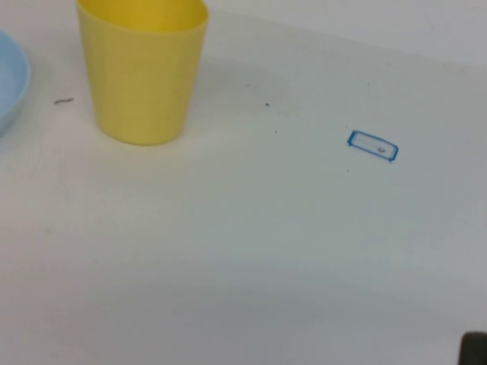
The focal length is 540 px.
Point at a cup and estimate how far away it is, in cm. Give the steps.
Pixel: (142, 72)
Edge pixels: (88, 72), (197, 72)
Span in pixels = 197 - 88 = 109 px
Physical span ≈ 6.1 cm
Depth = focal length × physical span / span in pixels = 540 × 6.1 / 109 = 30.2 cm
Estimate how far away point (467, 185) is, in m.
0.38
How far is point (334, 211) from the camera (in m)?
0.33
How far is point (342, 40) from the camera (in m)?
0.49
